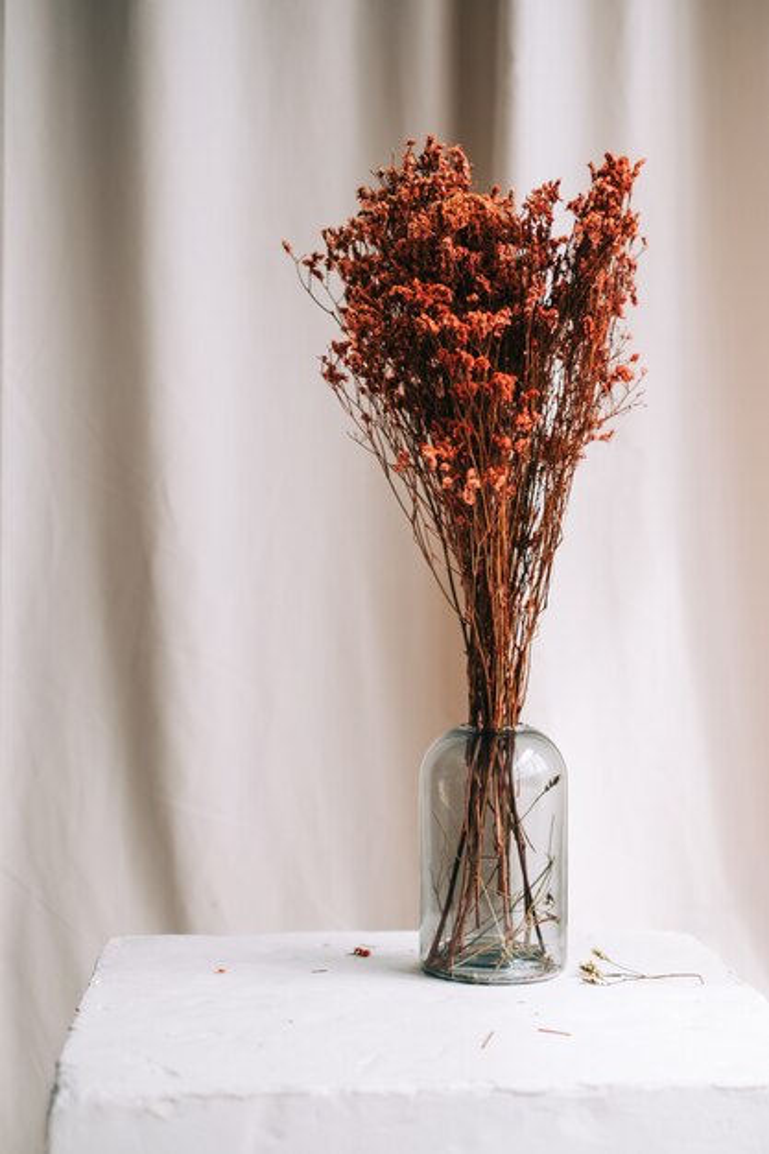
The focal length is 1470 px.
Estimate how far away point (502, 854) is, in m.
1.31
